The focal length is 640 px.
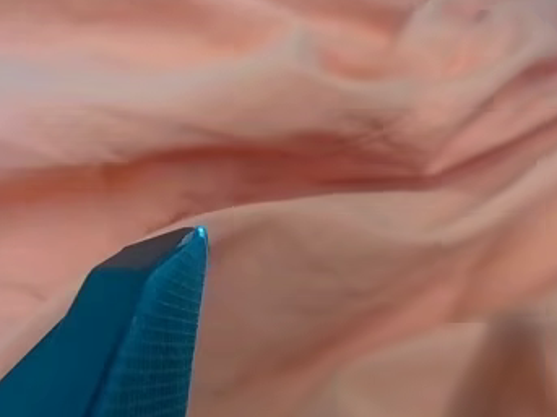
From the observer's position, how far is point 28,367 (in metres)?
0.068

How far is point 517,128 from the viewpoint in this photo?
0.156 metres

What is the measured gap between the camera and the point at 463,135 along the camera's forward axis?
0.468 feet

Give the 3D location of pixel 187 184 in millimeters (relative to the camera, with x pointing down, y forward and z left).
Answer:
(-5, 124, 17)

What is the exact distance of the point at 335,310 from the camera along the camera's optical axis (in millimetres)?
121

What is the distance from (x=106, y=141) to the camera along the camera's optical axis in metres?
0.119

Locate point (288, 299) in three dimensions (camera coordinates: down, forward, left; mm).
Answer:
(17, 119, -2)

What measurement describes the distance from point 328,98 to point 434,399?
6.1 centimetres

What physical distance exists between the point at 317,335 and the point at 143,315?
50 mm

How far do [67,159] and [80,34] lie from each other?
0.037 meters

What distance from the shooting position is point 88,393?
0.212 feet

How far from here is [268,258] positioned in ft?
0.401

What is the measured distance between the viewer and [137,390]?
7.3 cm

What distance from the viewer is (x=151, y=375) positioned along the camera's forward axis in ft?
0.257

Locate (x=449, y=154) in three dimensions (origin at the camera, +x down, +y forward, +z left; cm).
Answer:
(-1.2, 13.7, -3.7)
